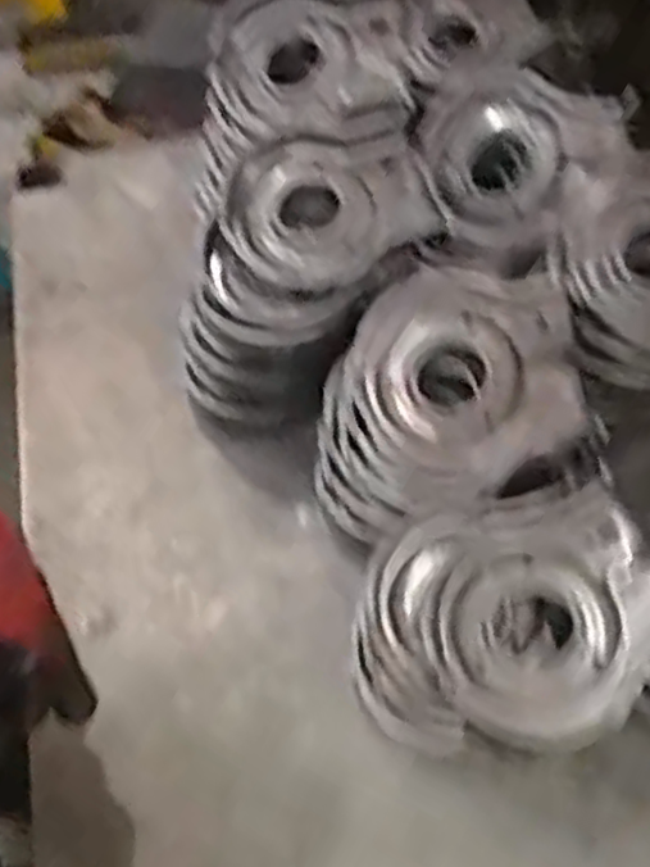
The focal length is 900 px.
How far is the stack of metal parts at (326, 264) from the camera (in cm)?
57.8
